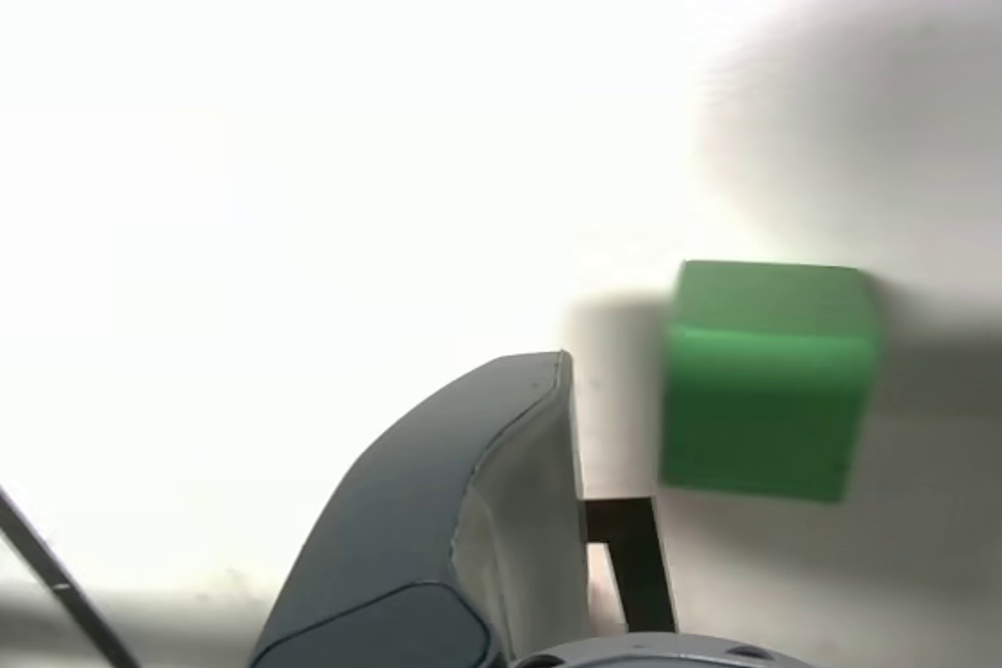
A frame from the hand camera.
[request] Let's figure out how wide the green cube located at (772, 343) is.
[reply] 1.6 inches
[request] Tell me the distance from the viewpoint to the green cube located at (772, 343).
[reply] Somewhere near 5.4 inches.
